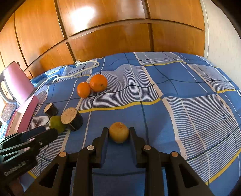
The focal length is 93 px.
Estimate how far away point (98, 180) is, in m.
0.080
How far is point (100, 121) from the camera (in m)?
0.147
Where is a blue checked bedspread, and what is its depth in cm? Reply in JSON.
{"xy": [188, 105], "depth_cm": 12.9}
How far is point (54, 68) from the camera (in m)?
0.402
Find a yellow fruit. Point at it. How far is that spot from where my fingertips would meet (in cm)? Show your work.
Where the fingertips would meet: pixel (119, 130), depth ≈ 12.9 cm
Yellow fruit: pixel (119, 132), depth ≈ 10.7 cm
Ahead = object depth - fingertip depth = 10.7 - 12.9 = -2.2 cm
Right of the fingertips ≈ 0.0 cm
Down from the fingertips ≈ -0.4 cm
Straight-line distance = √(ahead² + right² + down²) = √((-2.2)² + 0.0² + (-0.4)²) = 2.2 cm
